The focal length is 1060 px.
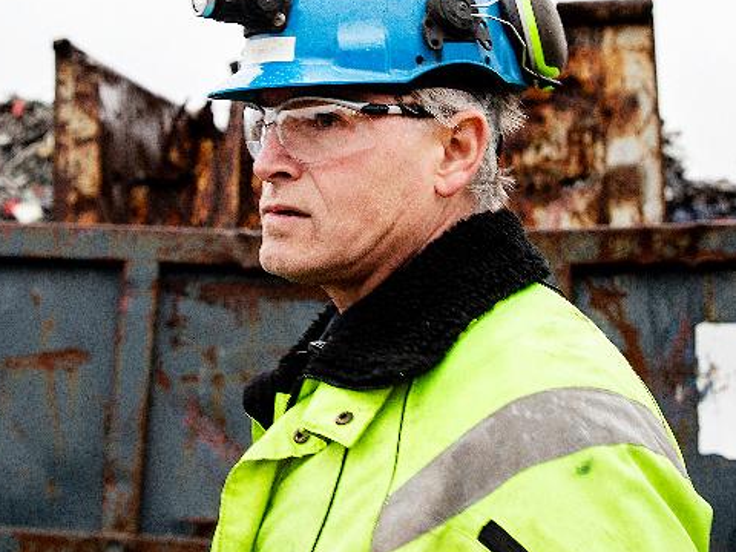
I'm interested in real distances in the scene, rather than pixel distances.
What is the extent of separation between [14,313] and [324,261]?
1.57m

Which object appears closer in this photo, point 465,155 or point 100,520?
point 465,155

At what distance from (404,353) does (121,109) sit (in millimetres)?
2547

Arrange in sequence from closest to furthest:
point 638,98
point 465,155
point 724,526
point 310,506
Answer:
point 310,506, point 465,155, point 724,526, point 638,98

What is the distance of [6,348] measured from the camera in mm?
2711

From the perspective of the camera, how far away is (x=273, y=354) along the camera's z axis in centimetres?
265

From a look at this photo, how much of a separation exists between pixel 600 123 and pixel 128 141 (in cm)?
157

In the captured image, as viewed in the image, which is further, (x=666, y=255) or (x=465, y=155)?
(x=666, y=255)

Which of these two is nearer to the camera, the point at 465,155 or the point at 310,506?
the point at 310,506

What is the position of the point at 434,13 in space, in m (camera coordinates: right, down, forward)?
(0.09, -0.35, 1.39)

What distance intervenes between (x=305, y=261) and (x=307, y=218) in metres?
0.06

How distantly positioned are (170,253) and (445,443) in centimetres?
171

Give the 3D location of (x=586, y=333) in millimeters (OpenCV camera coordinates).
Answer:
(260, 66, 1283)

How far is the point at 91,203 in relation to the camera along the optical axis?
11.1 ft

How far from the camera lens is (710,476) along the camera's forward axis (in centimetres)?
255

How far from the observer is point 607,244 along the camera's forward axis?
262 cm

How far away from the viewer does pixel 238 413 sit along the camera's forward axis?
268 centimetres

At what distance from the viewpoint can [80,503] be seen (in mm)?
2690

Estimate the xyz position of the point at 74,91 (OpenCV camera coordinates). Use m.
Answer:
(-0.95, -0.60, 3.34)

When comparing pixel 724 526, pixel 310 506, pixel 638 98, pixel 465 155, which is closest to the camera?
pixel 310 506

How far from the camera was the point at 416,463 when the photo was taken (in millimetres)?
1107

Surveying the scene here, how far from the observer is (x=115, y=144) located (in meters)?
3.47

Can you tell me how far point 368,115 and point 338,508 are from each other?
0.51 meters
